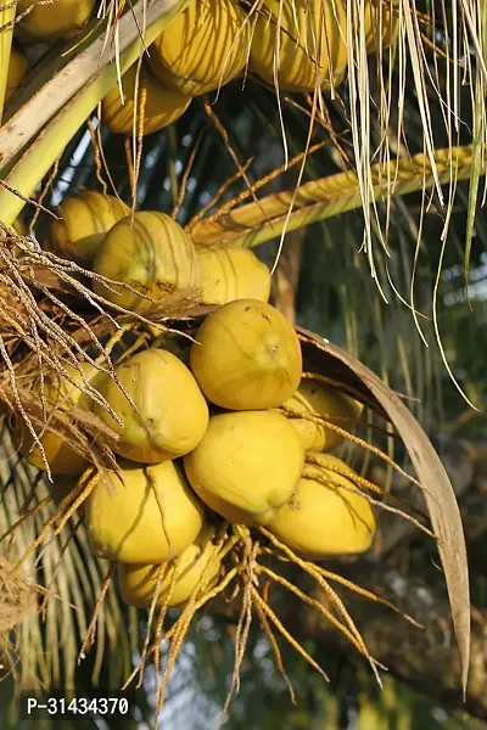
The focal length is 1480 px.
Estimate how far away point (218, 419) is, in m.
2.27
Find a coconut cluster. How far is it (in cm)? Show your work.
Position in the image: (200, 422)
Edge pixels: (101, 196), (306, 557)
Apparent span = sqrt((306 - 101)**2 + (557 - 196)**2) = 415 px
Real span ~ 63.0 cm
Depth = focal length * real span / apparent span = 1480 * 63.0 / 415 = 224.7 cm
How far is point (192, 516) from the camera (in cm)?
226.3
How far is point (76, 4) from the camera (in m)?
2.24
